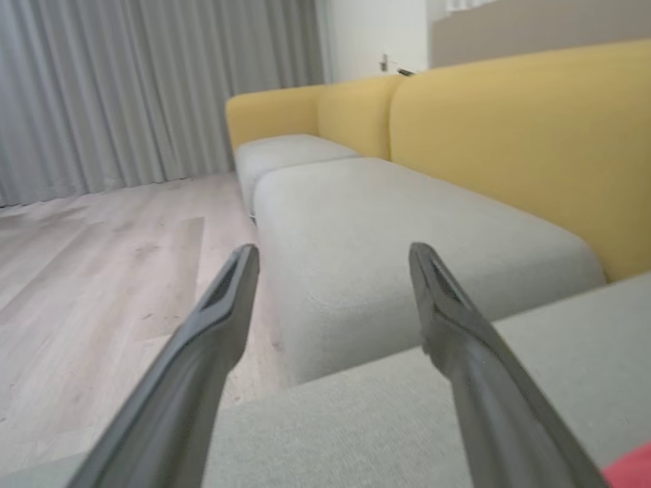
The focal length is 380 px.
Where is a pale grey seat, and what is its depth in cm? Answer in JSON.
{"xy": [343, 209], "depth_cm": 90.8}
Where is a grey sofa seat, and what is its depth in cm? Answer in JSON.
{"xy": [646, 349], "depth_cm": 35.6}
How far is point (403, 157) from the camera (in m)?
1.511
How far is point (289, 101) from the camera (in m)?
2.717
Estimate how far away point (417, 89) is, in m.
1.372
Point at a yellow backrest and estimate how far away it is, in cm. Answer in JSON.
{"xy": [619, 137], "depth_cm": 65.6}
